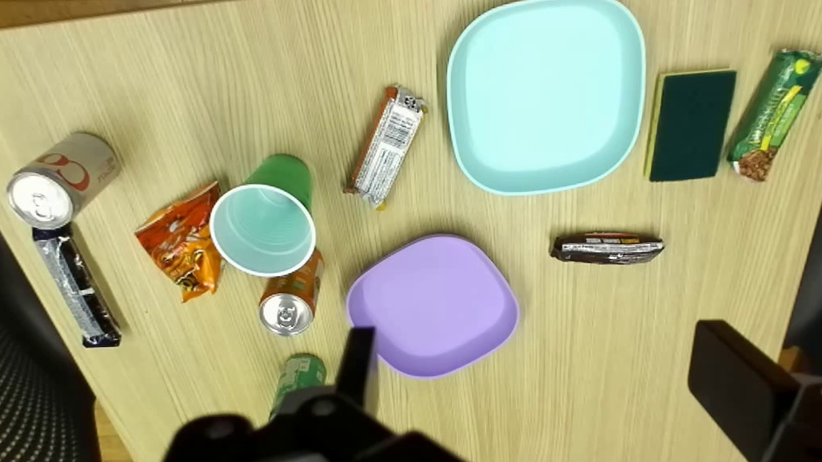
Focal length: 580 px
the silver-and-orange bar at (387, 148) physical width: 38 mm.
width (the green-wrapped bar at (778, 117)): 47 mm.
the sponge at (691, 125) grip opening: 77 mm.
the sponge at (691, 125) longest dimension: 111 mm.
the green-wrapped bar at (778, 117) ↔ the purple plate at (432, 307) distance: 417 mm.
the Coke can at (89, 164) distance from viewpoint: 546 mm.
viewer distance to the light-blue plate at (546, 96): 581 mm.
